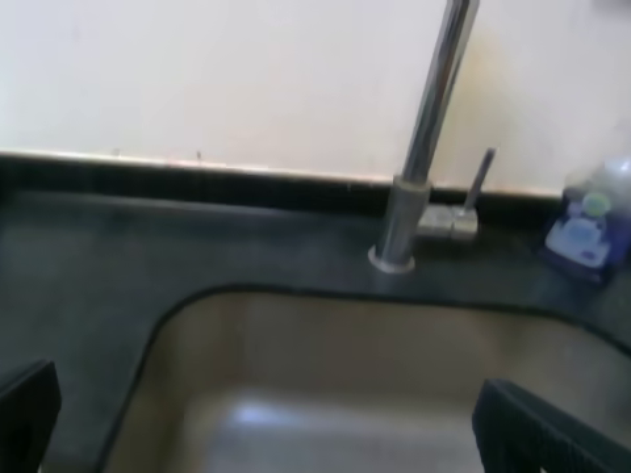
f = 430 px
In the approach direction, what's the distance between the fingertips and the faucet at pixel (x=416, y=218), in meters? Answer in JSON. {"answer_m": 0.303}
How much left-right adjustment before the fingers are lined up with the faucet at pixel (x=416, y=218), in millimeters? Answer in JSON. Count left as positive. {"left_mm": -124}
